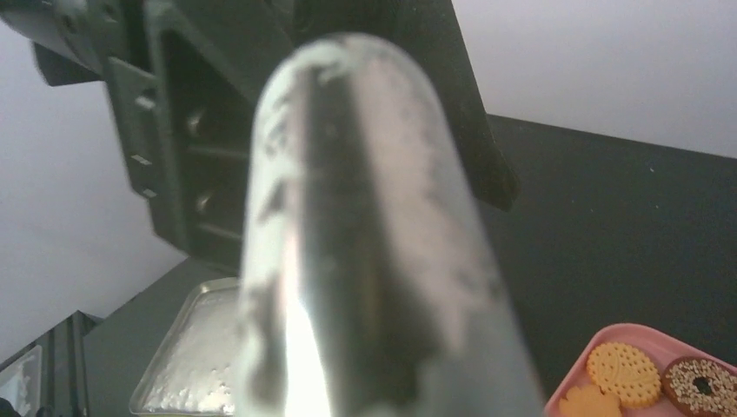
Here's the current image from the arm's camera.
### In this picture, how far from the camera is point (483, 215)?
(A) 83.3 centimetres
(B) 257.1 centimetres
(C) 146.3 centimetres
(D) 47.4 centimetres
(D) 47.4 centimetres

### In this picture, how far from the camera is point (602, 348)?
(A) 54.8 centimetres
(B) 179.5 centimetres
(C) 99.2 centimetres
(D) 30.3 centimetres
(D) 30.3 centimetres

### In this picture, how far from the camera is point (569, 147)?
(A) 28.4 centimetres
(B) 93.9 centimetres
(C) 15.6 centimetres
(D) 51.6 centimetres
(D) 51.6 centimetres

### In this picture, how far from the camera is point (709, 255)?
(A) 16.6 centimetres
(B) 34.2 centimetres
(B) 34.2 centimetres

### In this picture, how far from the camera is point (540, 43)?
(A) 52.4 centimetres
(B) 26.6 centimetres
(A) 52.4 centimetres

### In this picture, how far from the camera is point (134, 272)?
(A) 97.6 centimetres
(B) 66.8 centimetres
(B) 66.8 centimetres

